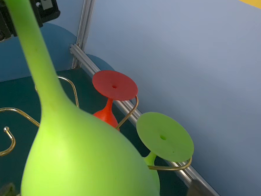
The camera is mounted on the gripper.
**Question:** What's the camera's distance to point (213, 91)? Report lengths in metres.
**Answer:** 0.555 metres

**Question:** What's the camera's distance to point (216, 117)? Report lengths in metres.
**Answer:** 0.569 metres

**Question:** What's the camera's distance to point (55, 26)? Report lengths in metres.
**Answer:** 0.770 metres

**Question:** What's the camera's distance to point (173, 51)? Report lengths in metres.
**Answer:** 0.602 metres

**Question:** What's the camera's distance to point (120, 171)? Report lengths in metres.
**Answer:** 0.081 metres

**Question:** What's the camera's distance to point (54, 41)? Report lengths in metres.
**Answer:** 0.812 metres

